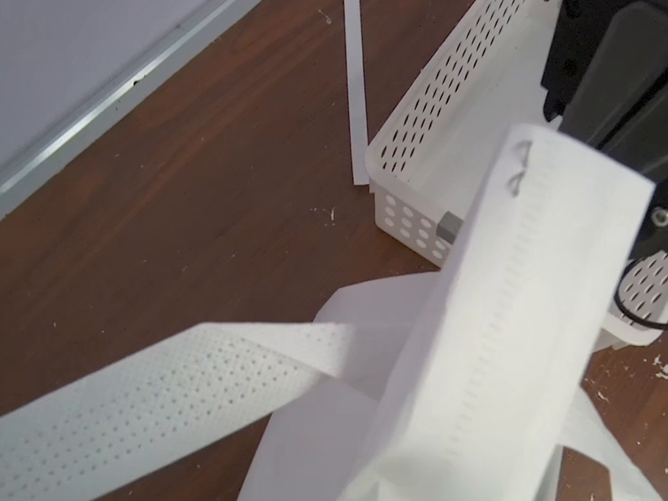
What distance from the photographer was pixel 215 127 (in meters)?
0.408

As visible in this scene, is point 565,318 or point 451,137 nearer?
point 565,318

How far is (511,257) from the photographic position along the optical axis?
8.6cm

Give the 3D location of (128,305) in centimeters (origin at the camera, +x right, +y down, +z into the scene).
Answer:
(-15.4, 4.1, 34.7)

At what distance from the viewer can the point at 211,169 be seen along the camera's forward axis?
39.1cm

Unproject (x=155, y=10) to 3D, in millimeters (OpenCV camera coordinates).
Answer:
(-147, -186, 412)

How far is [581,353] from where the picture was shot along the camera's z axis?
0.273 feet

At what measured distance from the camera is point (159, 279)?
35.4cm

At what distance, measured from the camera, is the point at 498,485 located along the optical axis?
0.081m

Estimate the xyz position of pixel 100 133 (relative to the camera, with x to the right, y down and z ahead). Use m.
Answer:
(-0.196, -0.090, 0.410)

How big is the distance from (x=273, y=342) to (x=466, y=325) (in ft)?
0.132

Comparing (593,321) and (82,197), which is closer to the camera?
(593,321)

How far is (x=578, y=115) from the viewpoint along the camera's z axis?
4.59 inches

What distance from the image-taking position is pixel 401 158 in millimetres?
346

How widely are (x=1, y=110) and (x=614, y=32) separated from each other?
1.349 ft

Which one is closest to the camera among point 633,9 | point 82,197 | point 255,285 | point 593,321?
point 593,321

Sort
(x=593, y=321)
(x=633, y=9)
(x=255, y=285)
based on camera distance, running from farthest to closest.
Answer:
(x=255, y=285), (x=633, y=9), (x=593, y=321)

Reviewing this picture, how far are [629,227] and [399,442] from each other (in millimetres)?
64

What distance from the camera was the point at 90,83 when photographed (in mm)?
407

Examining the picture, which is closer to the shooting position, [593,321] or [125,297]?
[593,321]

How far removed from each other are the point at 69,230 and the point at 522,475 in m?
0.387

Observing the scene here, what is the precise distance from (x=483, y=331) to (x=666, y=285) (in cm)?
25.7

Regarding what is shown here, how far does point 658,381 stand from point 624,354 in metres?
0.031
